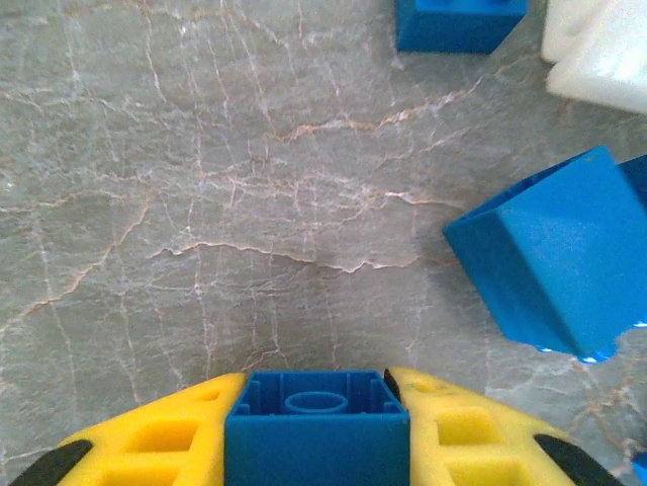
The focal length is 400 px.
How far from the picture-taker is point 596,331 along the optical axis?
87mm

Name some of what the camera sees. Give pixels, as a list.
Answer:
- blue lego (315, 406)

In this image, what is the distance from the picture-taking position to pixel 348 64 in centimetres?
12.2

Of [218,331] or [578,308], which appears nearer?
[578,308]

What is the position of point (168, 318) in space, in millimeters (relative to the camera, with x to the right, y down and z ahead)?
(-42, 21, 110)

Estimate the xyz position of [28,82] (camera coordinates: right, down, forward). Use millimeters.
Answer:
(-84, -46, 114)

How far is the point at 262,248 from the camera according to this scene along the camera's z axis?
114 millimetres

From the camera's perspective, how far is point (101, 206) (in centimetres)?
11.2

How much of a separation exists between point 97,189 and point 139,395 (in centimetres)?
5.8

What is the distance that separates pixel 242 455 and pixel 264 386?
0.02 meters

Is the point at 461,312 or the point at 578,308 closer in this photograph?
the point at 578,308

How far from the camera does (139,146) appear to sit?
0.11 m

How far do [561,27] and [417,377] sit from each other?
11.6cm

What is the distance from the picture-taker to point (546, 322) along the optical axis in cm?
9.2

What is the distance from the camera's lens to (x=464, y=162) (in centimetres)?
12.2

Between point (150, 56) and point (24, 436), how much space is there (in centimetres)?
11.1

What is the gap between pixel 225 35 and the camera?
0.12m
